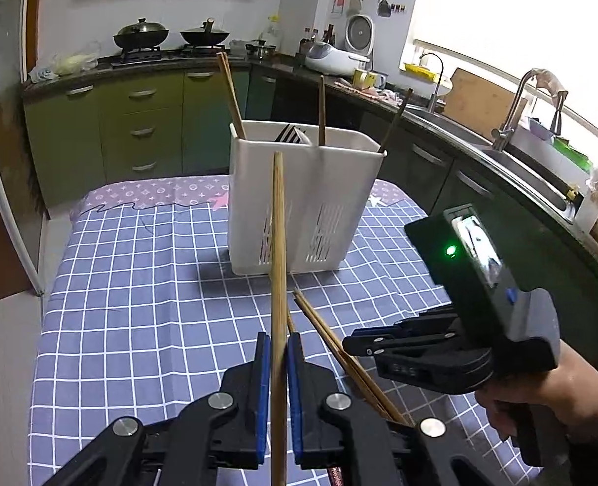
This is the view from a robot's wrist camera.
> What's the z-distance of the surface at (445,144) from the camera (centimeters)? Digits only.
82.7
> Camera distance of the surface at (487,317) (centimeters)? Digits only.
14.2
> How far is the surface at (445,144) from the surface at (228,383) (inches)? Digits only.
37.4
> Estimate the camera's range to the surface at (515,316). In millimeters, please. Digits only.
148
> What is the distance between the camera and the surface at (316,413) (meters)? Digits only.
0.075
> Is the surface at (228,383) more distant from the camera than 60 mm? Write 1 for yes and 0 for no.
1
